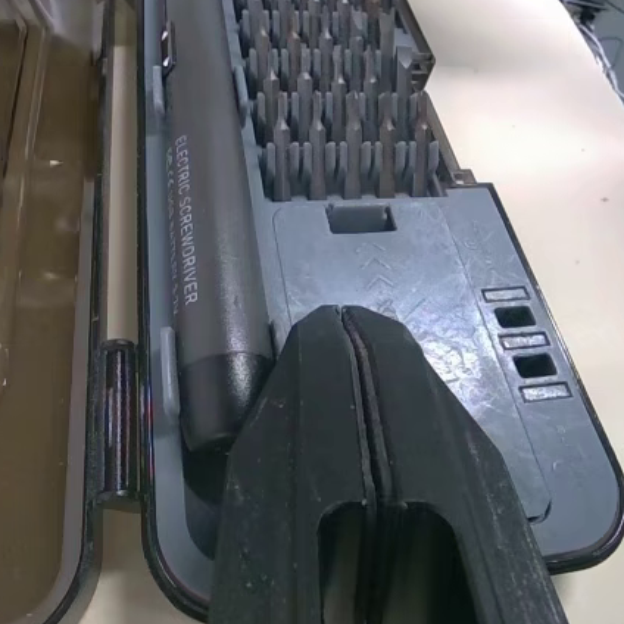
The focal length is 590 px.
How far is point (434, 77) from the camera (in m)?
0.169
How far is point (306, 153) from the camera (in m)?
0.128
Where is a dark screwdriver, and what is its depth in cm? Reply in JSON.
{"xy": [211, 278], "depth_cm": 9.9}
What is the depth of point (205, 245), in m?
0.103
